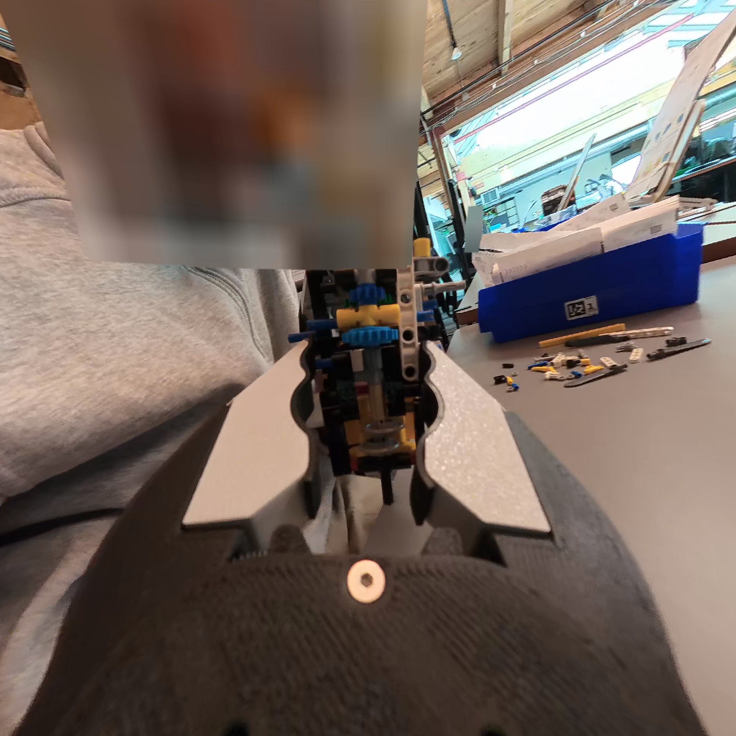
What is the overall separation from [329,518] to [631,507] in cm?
22.0

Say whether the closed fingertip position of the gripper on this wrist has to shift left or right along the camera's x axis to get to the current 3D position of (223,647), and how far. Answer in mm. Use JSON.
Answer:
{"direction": "left", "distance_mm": 20}

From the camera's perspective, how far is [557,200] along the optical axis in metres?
2.325

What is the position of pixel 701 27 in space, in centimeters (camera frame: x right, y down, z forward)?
(428.1, -436.9, 396.1)

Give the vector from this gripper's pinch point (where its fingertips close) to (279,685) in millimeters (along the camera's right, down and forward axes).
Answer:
(-11, 55, -113)

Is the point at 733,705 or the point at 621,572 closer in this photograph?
the point at 621,572

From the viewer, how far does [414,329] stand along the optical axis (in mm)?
127

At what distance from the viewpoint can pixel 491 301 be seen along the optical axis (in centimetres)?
51.9

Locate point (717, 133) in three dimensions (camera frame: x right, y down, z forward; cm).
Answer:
(410.5, -275.1, 362.4)

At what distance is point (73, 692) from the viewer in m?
0.042

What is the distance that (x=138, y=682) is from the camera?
4.0cm

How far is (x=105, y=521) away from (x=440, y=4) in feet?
17.502

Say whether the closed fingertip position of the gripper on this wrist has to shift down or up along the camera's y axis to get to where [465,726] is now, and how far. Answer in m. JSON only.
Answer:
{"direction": "down", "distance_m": 0.057}

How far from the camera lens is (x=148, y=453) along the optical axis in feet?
0.671

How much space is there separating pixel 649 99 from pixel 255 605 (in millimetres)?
7130

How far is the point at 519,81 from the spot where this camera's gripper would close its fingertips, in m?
6.776

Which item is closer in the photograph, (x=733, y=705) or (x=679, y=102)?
(x=733, y=705)

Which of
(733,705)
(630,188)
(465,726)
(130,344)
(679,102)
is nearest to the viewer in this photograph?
(465,726)

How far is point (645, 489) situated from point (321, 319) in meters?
0.226

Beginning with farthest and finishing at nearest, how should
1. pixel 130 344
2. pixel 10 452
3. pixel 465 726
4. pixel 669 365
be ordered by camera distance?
pixel 669 365
pixel 130 344
pixel 10 452
pixel 465 726

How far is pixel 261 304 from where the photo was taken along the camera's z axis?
1.113ft

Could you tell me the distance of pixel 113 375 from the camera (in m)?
0.182

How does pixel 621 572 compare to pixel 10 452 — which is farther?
pixel 10 452

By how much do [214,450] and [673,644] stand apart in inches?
7.64

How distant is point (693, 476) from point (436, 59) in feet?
19.755

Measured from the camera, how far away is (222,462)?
7.5 centimetres

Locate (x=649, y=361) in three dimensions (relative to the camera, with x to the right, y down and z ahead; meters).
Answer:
(0.299, -0.007, 0.327)
